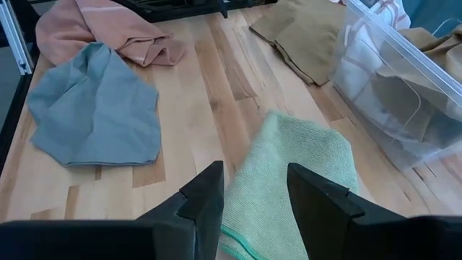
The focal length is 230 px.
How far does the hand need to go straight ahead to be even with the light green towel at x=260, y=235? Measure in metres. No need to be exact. About 0.09 metres.
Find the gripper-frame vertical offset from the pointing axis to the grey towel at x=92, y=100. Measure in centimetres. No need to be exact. It's 3 centimetres down.
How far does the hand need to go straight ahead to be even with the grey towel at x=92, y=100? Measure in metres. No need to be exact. About 0.26 metres.
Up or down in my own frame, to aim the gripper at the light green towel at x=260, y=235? It's down in the gripper's frame.
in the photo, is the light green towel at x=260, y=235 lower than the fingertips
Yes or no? Yes.
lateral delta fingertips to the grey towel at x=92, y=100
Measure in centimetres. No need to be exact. It comes to 24 centimetres left.
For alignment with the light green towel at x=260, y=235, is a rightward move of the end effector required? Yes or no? yes
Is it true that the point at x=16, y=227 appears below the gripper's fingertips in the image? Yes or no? Yes.
